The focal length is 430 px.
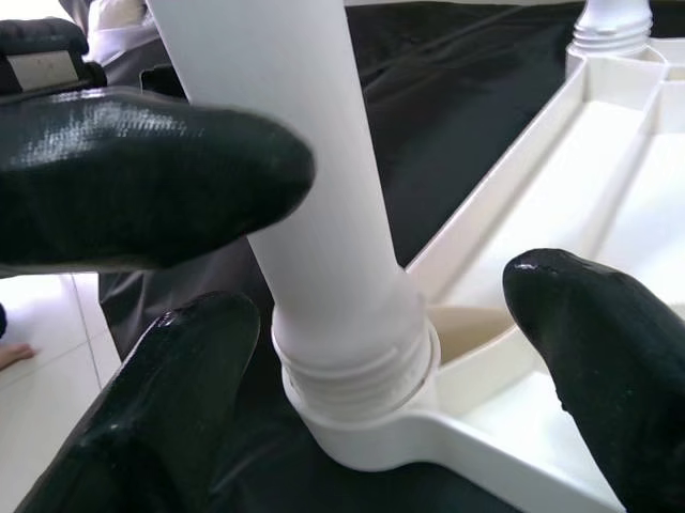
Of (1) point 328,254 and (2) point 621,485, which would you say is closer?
(2) point 621,485

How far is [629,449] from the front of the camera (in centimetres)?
6.1

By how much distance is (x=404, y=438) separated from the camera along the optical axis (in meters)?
0.14

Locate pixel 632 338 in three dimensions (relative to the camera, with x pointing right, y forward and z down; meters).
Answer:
(0.042, 0.064, 0.013)

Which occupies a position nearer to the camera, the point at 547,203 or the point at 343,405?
the point at 343,405

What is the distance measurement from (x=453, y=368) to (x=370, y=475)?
1.83 inches

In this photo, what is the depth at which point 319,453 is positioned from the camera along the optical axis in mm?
156

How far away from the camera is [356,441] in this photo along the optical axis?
0.14m

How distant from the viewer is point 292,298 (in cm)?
12.4

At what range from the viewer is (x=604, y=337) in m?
0.07

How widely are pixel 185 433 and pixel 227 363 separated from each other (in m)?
0.02

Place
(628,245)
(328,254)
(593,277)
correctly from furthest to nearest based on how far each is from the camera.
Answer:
(628,245) → (328,254) → (593,277)

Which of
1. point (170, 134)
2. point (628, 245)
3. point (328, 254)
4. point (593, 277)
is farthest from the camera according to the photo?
point (628, 245)

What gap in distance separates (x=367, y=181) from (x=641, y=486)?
0.08 metres

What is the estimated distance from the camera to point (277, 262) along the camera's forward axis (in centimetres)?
11.7

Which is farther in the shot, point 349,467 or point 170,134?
point 349,467

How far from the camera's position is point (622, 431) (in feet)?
0.20

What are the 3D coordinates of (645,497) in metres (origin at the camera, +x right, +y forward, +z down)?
(0.042, 0.061, 0.035)

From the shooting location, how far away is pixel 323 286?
0.390 feet

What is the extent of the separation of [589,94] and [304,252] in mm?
309

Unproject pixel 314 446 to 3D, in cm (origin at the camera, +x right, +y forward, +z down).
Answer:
(-1.1, 15.8, 7.1)

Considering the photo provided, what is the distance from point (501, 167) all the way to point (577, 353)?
0.20m
